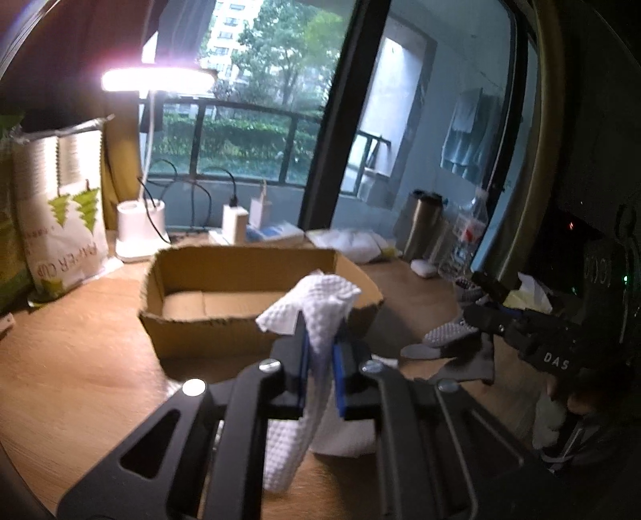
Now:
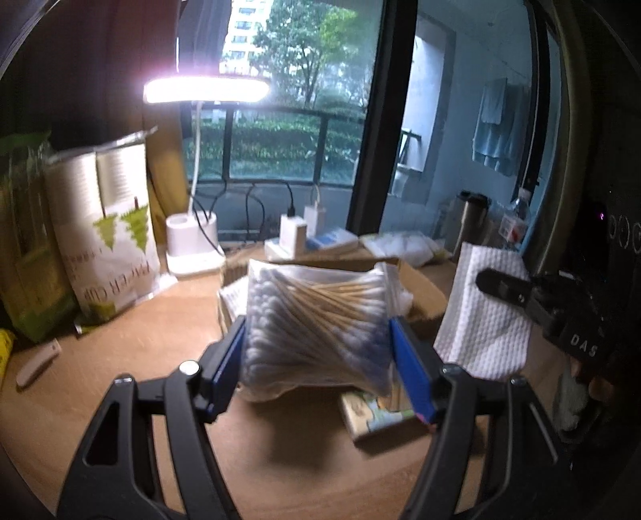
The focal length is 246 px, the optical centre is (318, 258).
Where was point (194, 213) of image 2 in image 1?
[144, 200]
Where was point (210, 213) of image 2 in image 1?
[159, 201]
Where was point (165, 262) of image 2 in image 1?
[113, 246]
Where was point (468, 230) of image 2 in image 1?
[420, 229]
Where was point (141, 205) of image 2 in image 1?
[92, 187]
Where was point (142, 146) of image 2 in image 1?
[98, 132]
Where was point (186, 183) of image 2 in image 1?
[139, 171]
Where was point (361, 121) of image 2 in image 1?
[318, 118]
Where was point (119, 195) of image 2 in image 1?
[73, 177]
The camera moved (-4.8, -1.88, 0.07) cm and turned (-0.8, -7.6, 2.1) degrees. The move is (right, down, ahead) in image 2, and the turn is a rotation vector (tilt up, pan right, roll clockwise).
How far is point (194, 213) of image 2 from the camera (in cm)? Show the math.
Match in image 1: (144, 200)
Lens distortion: too large to triangulate
Depth: about 38.5 cm
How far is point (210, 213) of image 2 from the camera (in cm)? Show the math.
Match in image 1: (159, 201)
Lens distortion: too large to triangulate
Depth: about 40.3 cm
